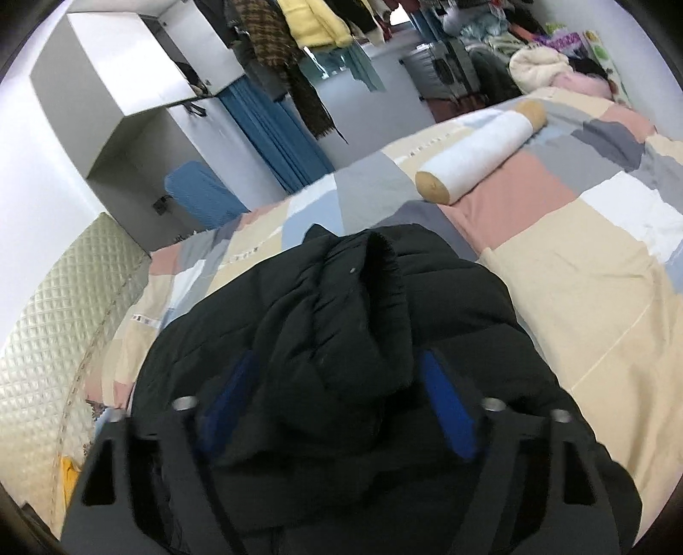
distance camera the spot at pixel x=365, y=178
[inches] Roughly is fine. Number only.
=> 24
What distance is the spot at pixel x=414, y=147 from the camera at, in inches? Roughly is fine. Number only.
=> 24
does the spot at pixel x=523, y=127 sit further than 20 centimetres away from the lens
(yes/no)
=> yes
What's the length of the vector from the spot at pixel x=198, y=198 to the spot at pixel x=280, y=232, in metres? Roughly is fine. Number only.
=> 0.66
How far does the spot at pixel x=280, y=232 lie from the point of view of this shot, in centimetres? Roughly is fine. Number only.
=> 66
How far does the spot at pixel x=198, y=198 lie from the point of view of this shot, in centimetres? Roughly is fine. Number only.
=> 104
